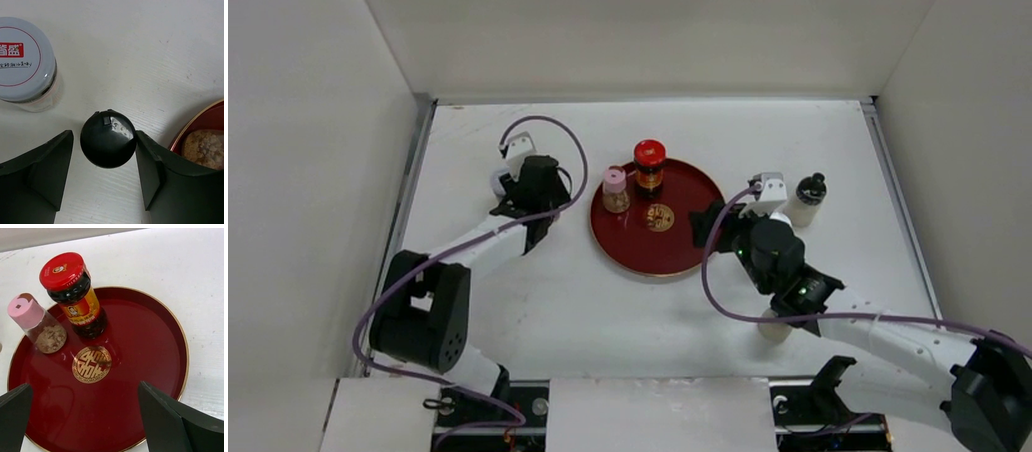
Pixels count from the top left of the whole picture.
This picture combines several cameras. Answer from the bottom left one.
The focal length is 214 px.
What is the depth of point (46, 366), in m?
0.392
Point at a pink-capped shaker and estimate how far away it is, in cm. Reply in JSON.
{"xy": [34, 320], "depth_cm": 33.0}
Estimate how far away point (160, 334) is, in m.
0.345
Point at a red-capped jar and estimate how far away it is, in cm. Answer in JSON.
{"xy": [71, 290], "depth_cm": 28.3}
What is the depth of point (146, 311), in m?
0.373
